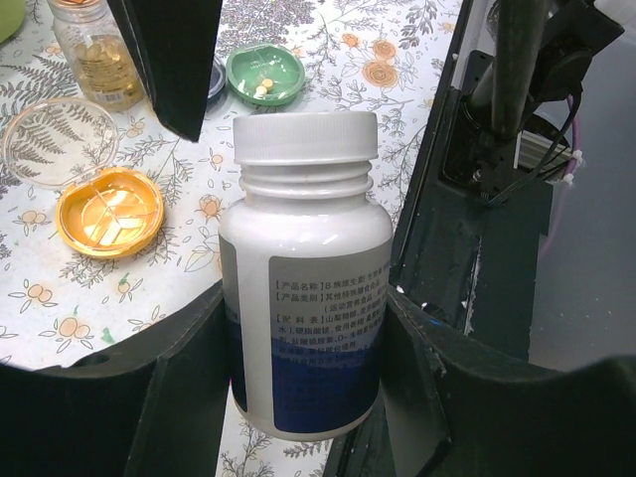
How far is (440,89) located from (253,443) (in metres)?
0.388

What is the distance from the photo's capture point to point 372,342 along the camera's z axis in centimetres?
11.0

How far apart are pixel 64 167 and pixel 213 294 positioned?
0.265m

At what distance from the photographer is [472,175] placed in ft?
1.219

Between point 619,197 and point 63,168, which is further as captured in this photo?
point 619,197

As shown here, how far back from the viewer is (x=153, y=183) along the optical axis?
32.0cm

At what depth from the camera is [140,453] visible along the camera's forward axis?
0.068 meters

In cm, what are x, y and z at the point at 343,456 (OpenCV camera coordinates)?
(2.2, 14.5, 26.1)

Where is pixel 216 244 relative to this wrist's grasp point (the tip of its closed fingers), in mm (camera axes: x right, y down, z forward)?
(-72, -16, 157)

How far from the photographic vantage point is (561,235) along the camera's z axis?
369 millimetres

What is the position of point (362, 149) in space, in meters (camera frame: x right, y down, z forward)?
(0.013, -0.023, 0.095)

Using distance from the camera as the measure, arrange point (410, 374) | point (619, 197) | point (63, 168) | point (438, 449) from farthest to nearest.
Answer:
point (619, 197), point (63, 168), point (410, 374), point (438, 449)

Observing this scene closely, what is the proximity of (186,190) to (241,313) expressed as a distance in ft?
0.792

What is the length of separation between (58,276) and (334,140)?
268 mm

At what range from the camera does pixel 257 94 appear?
14.30 inches

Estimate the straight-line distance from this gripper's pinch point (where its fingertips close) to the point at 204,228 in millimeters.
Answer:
184

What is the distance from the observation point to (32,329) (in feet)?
0.851

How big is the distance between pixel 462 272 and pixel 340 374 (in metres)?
0.259

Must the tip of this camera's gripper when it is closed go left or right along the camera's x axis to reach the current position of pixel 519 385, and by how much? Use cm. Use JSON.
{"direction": "right", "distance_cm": 2.5}

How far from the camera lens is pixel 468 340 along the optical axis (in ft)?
0.292

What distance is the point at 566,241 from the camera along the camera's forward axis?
0.367m

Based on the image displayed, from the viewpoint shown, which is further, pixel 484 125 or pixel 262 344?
pixel 484 125

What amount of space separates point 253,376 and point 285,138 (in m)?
0.065

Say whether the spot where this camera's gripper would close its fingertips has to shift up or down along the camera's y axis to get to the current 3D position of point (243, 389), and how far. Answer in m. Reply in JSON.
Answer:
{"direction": "down", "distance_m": 0.025}

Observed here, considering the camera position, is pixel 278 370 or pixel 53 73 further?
pixel 53 73

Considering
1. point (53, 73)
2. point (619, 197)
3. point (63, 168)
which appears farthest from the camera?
point (619, 197)

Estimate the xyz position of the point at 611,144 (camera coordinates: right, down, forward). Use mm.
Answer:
(340, -110, 434)
